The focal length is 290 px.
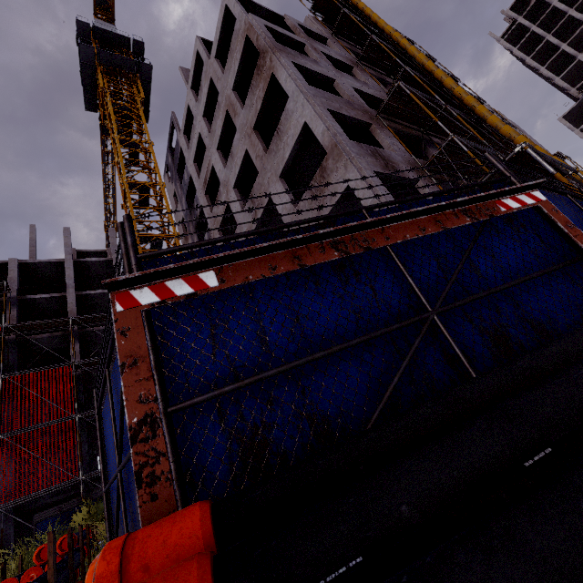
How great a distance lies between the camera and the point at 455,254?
2.68m

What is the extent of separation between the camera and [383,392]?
196 cm

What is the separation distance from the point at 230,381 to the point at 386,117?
1652cm

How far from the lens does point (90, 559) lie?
4.07m

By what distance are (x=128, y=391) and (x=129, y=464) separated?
2031 millimetres

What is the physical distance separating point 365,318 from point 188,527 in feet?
5.37

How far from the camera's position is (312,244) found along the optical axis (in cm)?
204

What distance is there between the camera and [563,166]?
25.8 ft

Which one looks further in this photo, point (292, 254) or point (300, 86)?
point (300, 86)

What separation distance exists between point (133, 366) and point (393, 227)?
1.96 meters

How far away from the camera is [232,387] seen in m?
1.75

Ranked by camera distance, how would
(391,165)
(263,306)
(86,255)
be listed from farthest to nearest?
(86,255)
(391,165)
(263,306)

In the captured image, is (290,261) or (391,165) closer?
(290,261)

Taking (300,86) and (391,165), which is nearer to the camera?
(391,165)

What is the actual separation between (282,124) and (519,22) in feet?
275

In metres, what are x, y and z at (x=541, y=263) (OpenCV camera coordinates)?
(2.37, -0.26, 2.77)

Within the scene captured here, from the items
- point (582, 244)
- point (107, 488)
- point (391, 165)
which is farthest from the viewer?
point (391, 165)

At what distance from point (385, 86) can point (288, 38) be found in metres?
8.33

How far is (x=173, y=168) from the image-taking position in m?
30.6

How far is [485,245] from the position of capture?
279cm

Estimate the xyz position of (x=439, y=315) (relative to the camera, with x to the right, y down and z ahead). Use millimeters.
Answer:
(1160, 189, 2285)

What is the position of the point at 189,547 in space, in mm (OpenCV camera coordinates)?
(-345, 859, 980)

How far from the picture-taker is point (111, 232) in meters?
32.2
